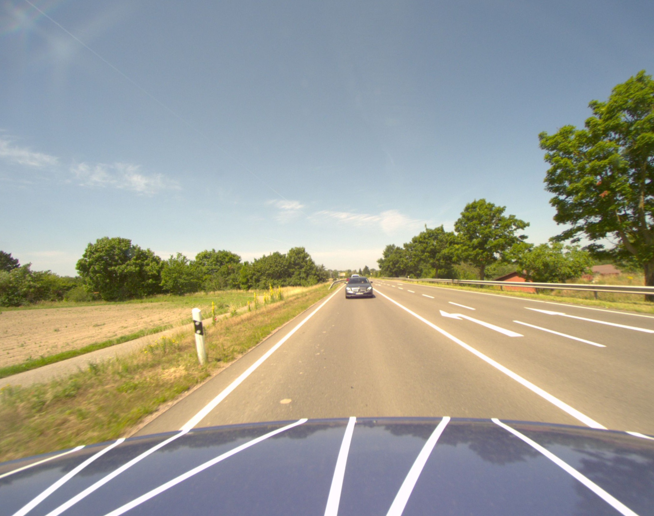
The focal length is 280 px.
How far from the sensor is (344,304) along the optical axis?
15944 millimetres

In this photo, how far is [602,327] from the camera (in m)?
6.81

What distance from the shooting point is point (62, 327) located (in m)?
21.9

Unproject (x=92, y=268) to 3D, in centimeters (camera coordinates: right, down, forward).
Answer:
(-3775, 203, 4913)

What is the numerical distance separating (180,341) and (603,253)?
715 inches

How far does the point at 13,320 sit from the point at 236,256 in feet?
149

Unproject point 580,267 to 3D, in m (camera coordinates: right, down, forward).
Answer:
(31.01, 1.13, 30.86)

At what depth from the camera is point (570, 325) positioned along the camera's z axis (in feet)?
23.8

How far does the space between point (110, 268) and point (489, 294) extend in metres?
57.2

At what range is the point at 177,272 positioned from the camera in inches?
2140

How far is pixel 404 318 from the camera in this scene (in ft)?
32.1

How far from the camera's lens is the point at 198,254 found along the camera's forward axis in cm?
7102

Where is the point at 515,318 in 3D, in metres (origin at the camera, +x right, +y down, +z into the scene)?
(6.44, 2.04, 8.69)

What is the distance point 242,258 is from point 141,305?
115ft

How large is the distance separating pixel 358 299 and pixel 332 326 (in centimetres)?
1000

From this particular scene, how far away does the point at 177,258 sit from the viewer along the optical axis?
186 feet

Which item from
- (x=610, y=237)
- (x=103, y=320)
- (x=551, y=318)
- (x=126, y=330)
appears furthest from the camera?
(x=103, y=320)

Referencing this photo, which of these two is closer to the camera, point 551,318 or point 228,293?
point 551,318

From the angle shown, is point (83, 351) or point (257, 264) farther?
point (257, 264)

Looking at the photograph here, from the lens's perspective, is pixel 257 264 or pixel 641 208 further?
pixel 257 264

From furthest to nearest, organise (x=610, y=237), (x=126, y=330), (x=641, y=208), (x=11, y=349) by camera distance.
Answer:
(x=126, y=330), (x=11, y=349), (x=610, y=237), (x=641, y=208)

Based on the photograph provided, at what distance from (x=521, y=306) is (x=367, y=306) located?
7.20 meters

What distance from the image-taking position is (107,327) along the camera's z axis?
21.1 metres
